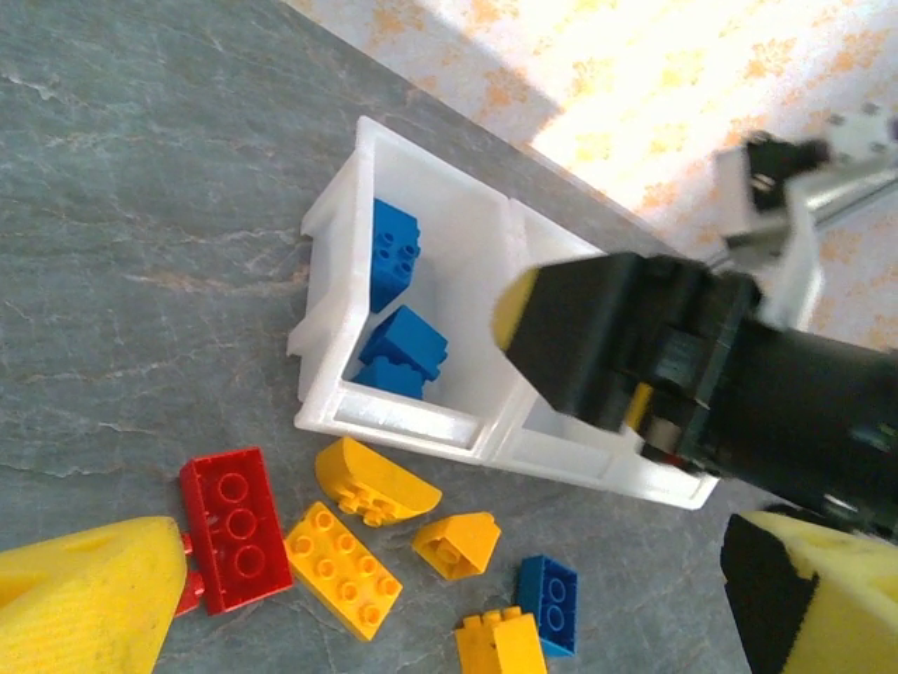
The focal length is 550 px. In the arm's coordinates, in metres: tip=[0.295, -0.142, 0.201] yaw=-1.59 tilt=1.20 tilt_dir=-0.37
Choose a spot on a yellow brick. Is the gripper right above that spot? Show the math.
Yellow brick: at (329, 558)
Where the gripper would land: (143, 645)
Error right in the picture ≈ 0.070 m
Error up in the picture ≈ 0.041 m
Picture right, in the arm's axes = (cos(yaw), sin(yaw)) = (cos(-1.59), sin(-1.59)) = (-0.019, -1.000)
Picture up, in the arm's axes = (-sin(yaw), cos(yaw)) = (1.000, -0.019)
Move = error right × picture right + error up × picture up = 0.070 × (-0.019, -1.000) + 0.041 × (1.000, -0.019) = (0.040, -0.071) m
New position = tip + move = (0.295, -0.142) + (0.040, -0.071) = (0.335, -0.213) m
Distance to move = √(0.040² + (-0.071)²) = 0.081 m
Lined up (within 0.02 m)? 0.081 ≥ 0.02, so no
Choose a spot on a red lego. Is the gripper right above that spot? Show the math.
Red lego: at (229, 501)
Where the gripper would land: (143, 645)
Error right in the picture ≈ 0.014 m
Error up in the picture ≈ 0.054 m
Picture right, in the arm's axes = (cos(yaw), sin(yaw)) = (cos(-1.59), sin(-1.59)) = (-0.019, -1.000)
Picture up, in the arm's axes = (-sin(yaw), cos(yaw)) = (1.000, -0.019)
Move = error right × picture right + error up × picture up = 0.014 × (-0.019, -1.000) + 0.054 × (1.000, -0.019) = (0.054, -0.015) m
New position = tip + move = (0.295, -0.142) + (0.054, -0.015) = (0.349, -0.157) m
Distance to move = √(0.054² + (-0.015)²) = 0.056 m
Lined up (within 0.02 m)? 0.056 ≥ 0.02, so no
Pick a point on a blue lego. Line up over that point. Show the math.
Blue lego: at (547, 583)
Where the gripper would land: (143, 645)
Error right in the picture ≈ 0.212 m
Error up in the picture ≈ 0.045 m
Picture right, in the arm's axes = (cos(yaw), sin(yaw)) = (cos(-1.59), sin(-1.59)) = (-0.019, -1.000)
Picture up, in the arm's axes = (-sin(yaw), cos(yaw)) = (1.000, -0.019)
Move = error right × picture right + error up × picture up = 0.212 × (-0.019, -1.000) + 0.045 × (1.000, -0.019) = (0.041, -0.213) m
New position = tip + move = (0.295, -0.142) + (0.041, -0.213) = (0.336, -0.355) m
Distance to move = √(0.041² + (-0.213)²) = 0.217 m
Lined up already (within 0.02 m)? 0.217 ≥ 0.02, so no
